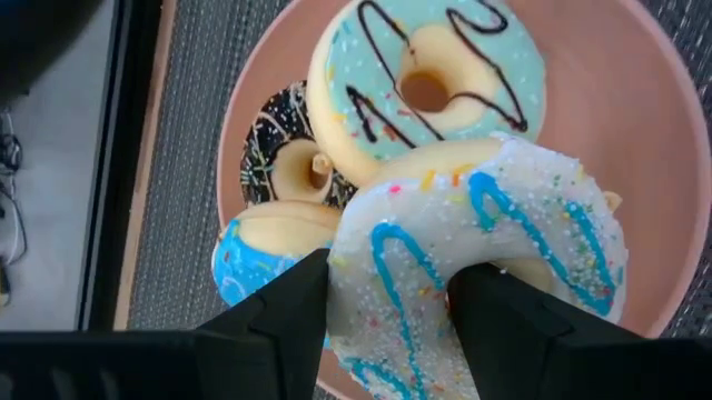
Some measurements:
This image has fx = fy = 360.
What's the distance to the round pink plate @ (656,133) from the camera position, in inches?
4.3 in.

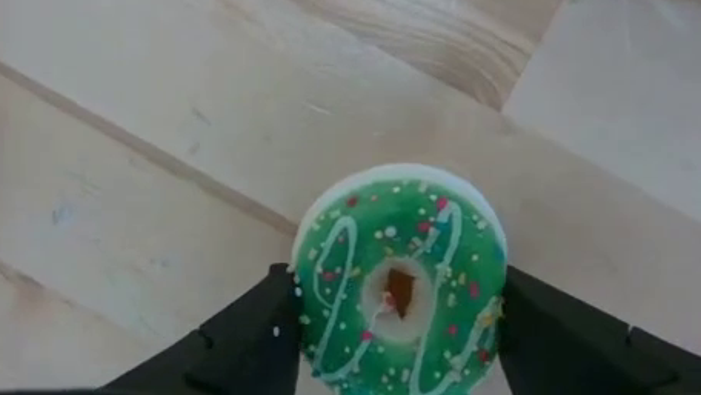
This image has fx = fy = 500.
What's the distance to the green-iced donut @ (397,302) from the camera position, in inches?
3.8 in.

